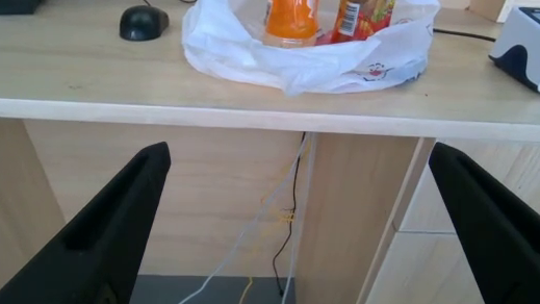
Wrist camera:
Q: The surface at (x=537, y=33) is it farther from camera than the surface at (x=285, y=108)?
A: yes
Q: Say the depth of the surface at (x=161, y=234).
A: approximately 43.1 in
Q: Tell me the distance from the viewpoint to the surface at (x=452, y=58).
A: approximately 17.3 in
Q: Tell me the distance between the camera and the surface at (x=76, y=228).
A: approximately 3.4 in
